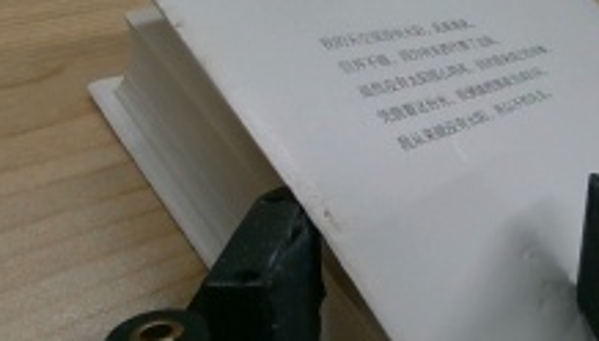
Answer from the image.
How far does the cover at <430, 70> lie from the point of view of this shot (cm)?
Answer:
Roughly 12.6 centimetres.
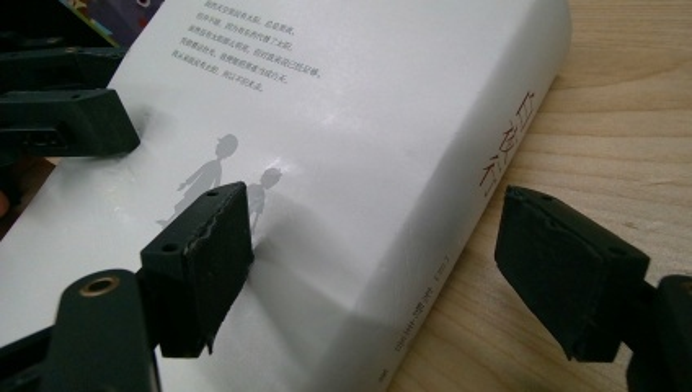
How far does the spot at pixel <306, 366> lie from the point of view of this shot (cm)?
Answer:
Roughly 8.0 centimetres.
